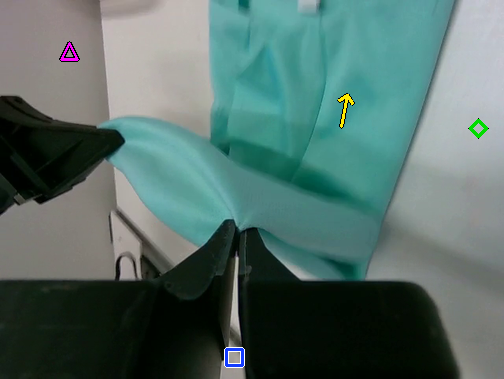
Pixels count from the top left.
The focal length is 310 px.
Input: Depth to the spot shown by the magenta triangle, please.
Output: 62 centimetres.
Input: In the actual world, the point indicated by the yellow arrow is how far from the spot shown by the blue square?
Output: 22 centimetres.
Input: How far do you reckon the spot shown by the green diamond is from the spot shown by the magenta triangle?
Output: 72 centimetres.
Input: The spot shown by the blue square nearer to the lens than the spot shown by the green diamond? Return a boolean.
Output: True
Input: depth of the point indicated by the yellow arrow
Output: 25 centimetres.
